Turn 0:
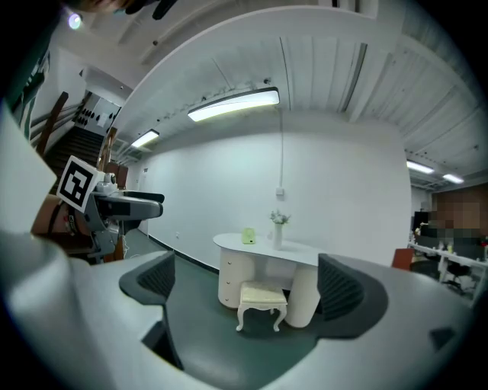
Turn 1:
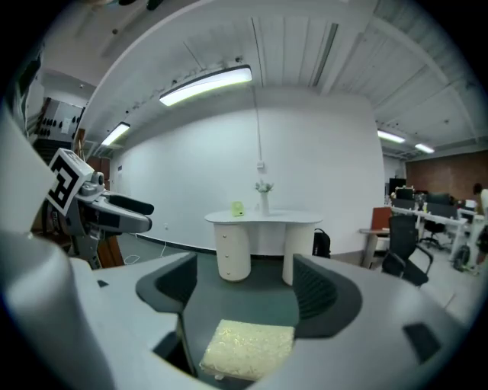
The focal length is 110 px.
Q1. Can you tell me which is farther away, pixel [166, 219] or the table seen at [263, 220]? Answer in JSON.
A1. {"result": "pixel [166, 219]"}

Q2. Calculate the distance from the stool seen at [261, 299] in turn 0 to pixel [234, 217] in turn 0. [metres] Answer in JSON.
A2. {"result_m": 1.05}

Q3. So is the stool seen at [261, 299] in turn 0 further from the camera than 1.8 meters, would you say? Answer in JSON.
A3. {"result": false}

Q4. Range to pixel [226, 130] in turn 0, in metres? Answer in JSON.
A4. {"result_m": 1.81}

